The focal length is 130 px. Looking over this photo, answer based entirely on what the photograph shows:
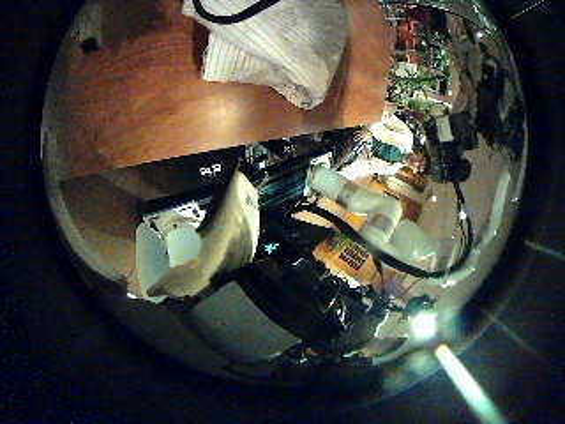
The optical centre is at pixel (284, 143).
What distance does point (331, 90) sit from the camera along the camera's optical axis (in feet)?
0.99

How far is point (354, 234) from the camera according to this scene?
0.25 m

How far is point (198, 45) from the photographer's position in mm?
118

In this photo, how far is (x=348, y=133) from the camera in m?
1.00

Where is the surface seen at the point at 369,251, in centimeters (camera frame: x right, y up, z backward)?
(19.6, -25.0, -21.5)

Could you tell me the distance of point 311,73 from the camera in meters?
0.16

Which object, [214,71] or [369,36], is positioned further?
[369,36]

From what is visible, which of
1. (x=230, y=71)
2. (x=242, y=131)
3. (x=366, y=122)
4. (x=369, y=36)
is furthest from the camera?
(x=366, y=122)

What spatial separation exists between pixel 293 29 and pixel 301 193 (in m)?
0.48

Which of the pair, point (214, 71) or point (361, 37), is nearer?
point (214, 71)

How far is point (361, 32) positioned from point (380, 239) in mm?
586

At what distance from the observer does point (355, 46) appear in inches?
12.20

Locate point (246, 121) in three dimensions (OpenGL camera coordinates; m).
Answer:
(-0.058, 0.033, -0.197)

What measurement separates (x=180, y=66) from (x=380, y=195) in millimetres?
522

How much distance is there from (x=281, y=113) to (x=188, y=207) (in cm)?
26.6

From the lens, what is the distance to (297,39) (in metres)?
0.13

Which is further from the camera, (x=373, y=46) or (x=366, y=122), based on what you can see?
(x=366, y=122)

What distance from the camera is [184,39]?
0.10 m

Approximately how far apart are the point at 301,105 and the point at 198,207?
295 mm

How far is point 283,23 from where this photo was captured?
4.50 inches

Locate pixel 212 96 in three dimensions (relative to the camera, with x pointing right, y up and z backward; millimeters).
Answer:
(-93, 60, -155)

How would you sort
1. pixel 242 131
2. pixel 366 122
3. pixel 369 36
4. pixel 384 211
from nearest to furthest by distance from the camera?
pixel 242 131, pixel 384 211, pixel 369 36, pixel 366 122

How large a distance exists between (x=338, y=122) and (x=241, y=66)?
0.32 m
